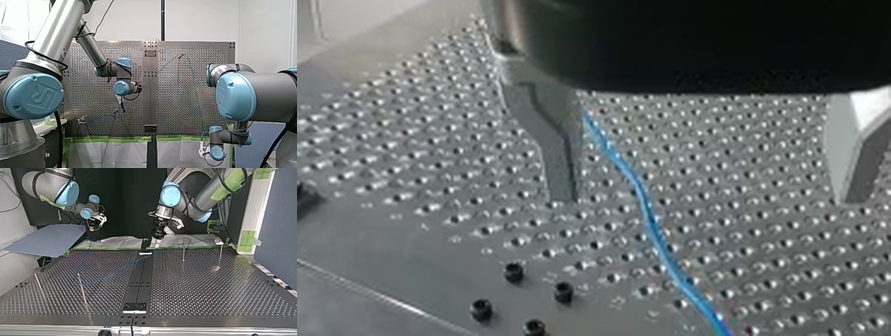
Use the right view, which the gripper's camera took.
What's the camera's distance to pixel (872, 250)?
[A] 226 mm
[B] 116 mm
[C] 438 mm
[C] 438 mm
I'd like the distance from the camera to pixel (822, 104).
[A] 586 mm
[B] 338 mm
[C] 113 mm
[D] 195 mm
[A] 586 mm
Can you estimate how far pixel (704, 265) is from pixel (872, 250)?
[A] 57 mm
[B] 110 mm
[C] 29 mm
[B] 110 mm
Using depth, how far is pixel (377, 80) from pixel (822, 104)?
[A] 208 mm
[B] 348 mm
[B] 348 mm
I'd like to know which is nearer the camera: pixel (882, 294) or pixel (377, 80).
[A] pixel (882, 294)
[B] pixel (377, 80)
[A] pixel (882, 294)
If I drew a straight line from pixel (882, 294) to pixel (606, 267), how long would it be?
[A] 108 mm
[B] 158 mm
[B] 158 mm
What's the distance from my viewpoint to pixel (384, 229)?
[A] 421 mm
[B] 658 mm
[A] 421 mm
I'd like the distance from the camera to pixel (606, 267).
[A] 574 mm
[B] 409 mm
[B] 409 mm
